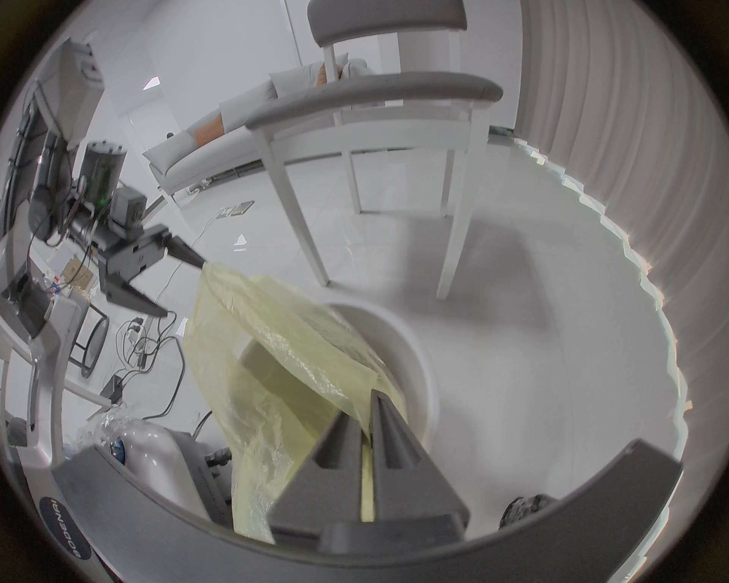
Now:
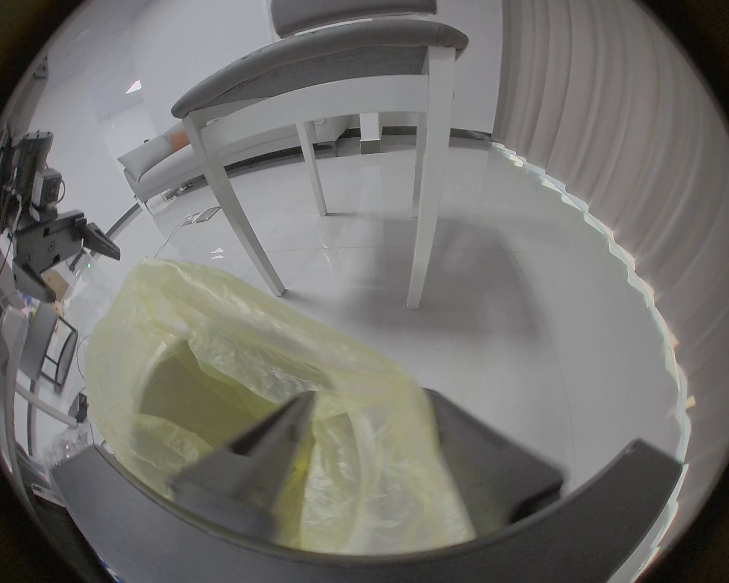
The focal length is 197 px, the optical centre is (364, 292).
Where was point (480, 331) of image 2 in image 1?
[497, 321]
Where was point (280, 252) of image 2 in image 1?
[320, 247]
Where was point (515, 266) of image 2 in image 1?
[531, 266]
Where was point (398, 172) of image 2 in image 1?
[424, 171]
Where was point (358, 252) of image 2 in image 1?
[392, 249]
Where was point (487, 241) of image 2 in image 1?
[507, 241]
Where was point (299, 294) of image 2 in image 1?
[342, 285]
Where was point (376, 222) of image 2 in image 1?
[407, 221]
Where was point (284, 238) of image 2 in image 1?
[323, 233]
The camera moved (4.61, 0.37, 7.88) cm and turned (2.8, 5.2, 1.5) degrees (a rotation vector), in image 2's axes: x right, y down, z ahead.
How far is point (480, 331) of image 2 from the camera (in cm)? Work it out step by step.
Match in image 1: (497, 321)
Lens distortion: too large to triangulate
Depth: about 36.5 cm
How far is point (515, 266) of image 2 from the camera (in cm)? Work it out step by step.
Match in image 1: (531, 266)
Lens distortion: too large to triangulate
Depth: about 46.0 cm
